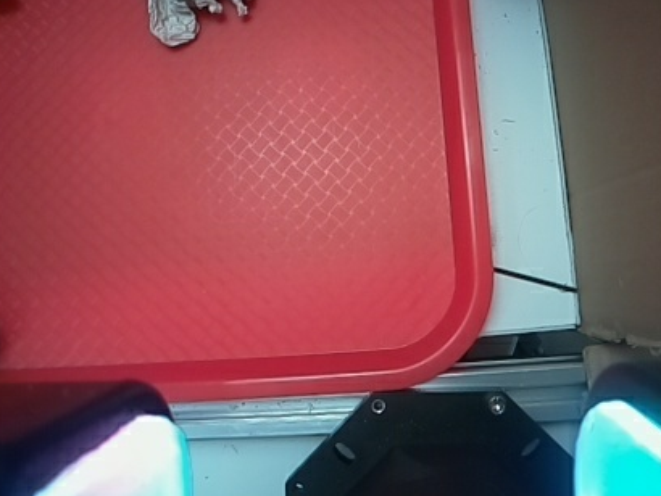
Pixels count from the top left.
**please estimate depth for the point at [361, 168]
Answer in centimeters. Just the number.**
29.8

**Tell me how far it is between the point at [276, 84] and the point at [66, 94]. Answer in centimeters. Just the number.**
12.3

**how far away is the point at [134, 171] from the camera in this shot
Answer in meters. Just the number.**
0.303

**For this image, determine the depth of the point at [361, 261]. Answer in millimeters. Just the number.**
296

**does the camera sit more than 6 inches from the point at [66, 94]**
Yes

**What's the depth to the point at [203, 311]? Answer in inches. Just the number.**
11.7

